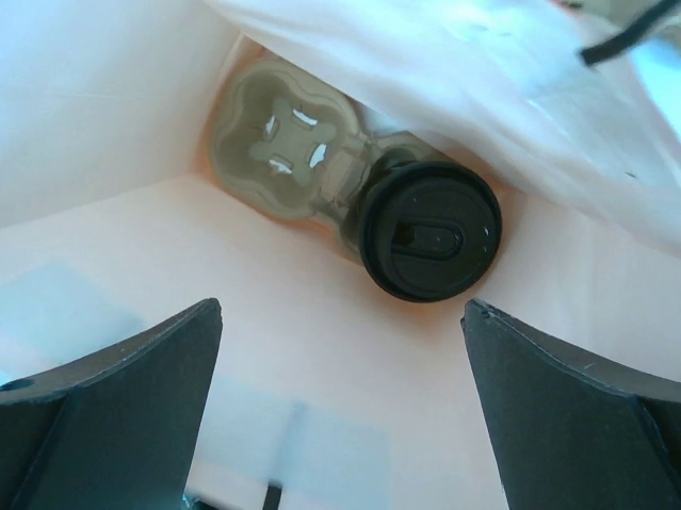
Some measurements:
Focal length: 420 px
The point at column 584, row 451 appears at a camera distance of 7cm.
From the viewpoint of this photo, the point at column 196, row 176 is 30cm away.
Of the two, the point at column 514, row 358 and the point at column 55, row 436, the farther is the point at column 514, row 358.
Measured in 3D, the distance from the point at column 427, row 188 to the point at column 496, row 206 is 4cm.
